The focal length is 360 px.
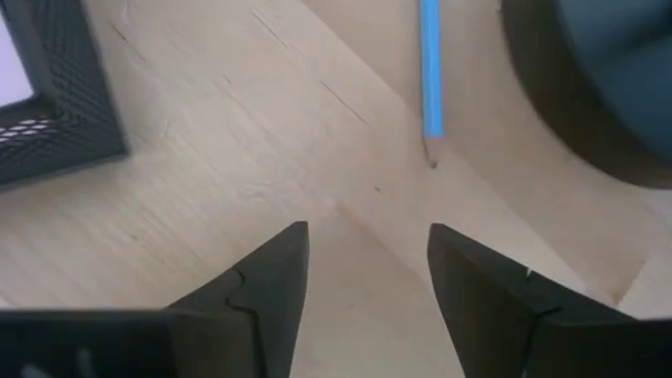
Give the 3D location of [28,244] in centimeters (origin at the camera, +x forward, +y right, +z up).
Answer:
(11.8, -10.1, -1.8)

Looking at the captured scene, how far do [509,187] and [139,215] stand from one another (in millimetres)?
144

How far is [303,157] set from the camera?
0.451 feet

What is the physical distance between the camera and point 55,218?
0.120 m

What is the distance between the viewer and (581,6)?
137 mm

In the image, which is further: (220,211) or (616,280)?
(616,280)

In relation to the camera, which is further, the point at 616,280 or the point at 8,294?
the point at 616,280

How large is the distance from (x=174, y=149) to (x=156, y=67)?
0.032m

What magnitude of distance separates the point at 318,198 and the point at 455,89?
7.5 centimetres

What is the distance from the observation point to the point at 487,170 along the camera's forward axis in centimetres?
15.1

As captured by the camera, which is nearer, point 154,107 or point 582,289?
point 154,107

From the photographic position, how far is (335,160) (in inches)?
5.50

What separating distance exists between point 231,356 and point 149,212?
9.4 cm

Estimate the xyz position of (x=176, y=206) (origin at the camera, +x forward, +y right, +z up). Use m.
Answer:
(0.127, -0.056, -0.006)

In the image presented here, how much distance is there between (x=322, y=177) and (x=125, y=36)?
0.292 ft

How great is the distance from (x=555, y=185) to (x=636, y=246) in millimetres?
48

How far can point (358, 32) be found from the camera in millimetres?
148

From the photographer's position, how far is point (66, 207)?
12.1cm

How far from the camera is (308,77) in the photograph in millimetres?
142

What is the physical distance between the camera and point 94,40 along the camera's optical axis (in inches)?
4.97

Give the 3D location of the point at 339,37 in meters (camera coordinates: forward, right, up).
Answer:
(0.147, 0.002, 0.062)
